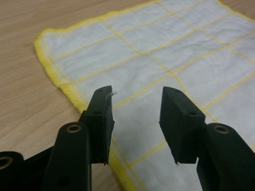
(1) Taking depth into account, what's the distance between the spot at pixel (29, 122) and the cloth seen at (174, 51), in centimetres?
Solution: 17 cm
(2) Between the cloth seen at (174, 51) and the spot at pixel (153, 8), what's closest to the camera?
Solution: the cloth seen at (174, 51)
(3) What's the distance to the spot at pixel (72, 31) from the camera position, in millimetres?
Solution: 215 mm
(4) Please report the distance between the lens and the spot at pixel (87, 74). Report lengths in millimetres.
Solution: 173 mm
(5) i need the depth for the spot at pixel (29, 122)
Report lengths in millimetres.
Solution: 140 mm
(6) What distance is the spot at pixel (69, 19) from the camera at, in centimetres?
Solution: 23 cm
